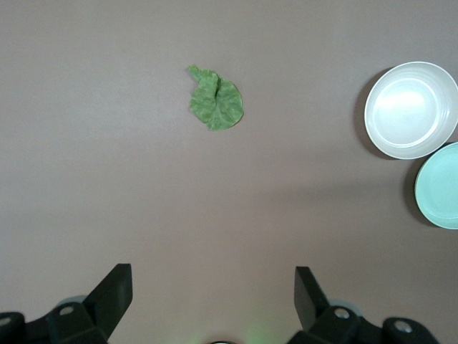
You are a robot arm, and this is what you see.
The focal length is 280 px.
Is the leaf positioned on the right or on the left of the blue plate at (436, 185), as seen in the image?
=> left
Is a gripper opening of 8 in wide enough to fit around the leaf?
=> yep
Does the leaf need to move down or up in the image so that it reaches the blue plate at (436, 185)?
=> down
